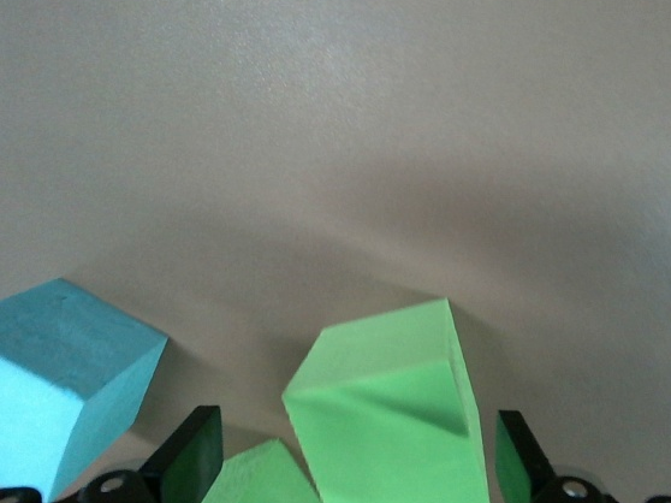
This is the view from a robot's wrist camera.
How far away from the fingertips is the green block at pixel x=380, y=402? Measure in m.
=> 0.015 metres
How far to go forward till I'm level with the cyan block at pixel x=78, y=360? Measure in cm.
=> 2.7 centimetres
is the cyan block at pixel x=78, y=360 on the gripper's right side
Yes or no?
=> No
